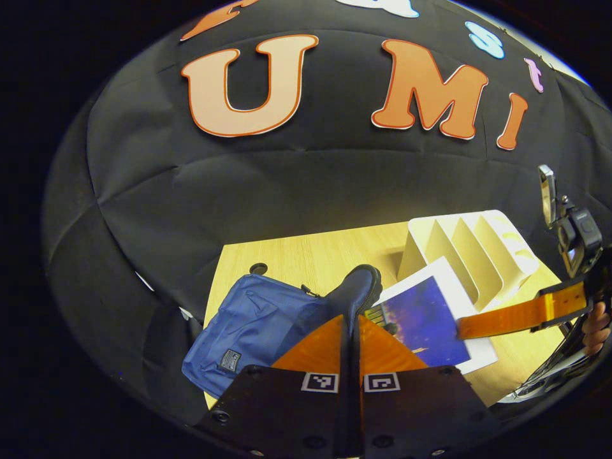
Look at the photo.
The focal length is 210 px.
Which is further off, point (205, 285) or the white slotted bookshelf at (472, 255)?
Answer: Point (205, 285).
Which is further off, the blue schoolbag at (249, 324) or point (379, 250)?
Answer: Point (379, 250).
Which is further off, point (452, 222) or point (169, 252)?
Answer: Point (169, 252).
How far into the scene is point (400, 231), counting from the camera? Roughly is fine.
Answer: 0.68 m.
So how far is the blue schoolbag at (249, 324) from point (275, 199)? Roughly is fine.
Answer: 0.40 m.
Find the distance between point (181, 258) and the camera. Roughly is fine.
Answer: 0.63 m.
Can you tell how far point (275, 199) is from the camera? Roughly is fine.
Answer: 0.60 m.
If I drew a straight line from point (379, 250) to the white slotted bookshelf at (472, 255), how long would it be? Roughly is fine.
Answer: 0.30 m.
